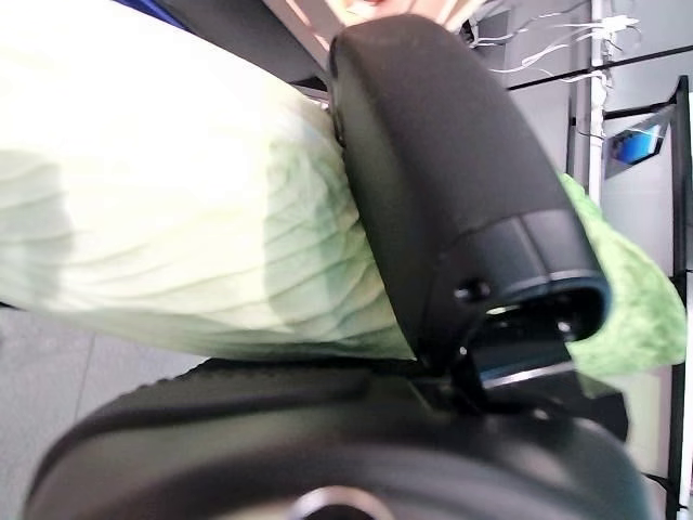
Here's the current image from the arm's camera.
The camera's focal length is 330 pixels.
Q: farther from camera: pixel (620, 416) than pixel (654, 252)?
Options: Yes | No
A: No
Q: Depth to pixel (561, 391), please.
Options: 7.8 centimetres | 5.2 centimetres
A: 5.2 centimetres
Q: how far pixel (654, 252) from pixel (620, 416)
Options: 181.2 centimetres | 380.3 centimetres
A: 181.2 centimetres
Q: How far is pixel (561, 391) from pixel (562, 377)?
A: 0.2 centimetres.
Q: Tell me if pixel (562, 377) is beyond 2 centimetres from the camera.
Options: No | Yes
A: Yes
